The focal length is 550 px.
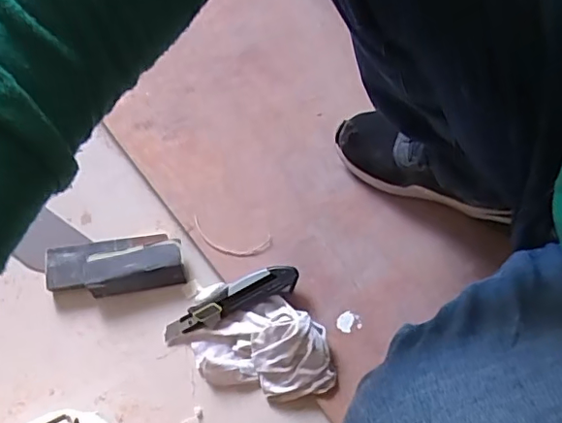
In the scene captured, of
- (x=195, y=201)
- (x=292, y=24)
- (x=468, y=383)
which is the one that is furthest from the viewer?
(x=292, y=24)

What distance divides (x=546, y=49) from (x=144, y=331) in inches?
20.71

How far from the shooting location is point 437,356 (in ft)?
0.862

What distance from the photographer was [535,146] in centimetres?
42.4

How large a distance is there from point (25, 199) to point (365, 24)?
0.967ft

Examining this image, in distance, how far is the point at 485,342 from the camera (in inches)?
10.43

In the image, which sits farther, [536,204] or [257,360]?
[257,360]

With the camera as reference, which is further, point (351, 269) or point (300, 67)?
point (300, 67)

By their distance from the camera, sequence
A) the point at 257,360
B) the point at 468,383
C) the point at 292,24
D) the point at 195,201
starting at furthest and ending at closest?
the point at 292,24
the point at 195,201
the point at 257,360
the point at 468,383

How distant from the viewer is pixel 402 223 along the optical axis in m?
0.696

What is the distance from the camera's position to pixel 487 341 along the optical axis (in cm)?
26.7

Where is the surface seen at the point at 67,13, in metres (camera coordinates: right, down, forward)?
(-0.078, -0.072, 0.198)

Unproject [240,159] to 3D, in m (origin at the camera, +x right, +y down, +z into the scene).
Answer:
(-0.054, -0.070, 0.739)

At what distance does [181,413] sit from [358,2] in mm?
486

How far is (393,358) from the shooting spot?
0.936ft

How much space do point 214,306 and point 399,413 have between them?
0.433m

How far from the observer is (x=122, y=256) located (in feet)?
2.230

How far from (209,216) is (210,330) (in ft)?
0.472

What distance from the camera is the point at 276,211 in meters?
0.704

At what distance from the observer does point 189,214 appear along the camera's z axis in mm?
702

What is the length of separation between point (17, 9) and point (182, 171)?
0.540m

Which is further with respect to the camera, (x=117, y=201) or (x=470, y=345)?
(x=117, y=201)

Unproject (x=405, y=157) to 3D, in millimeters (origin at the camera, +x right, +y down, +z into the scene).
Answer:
(151, -65, 664)
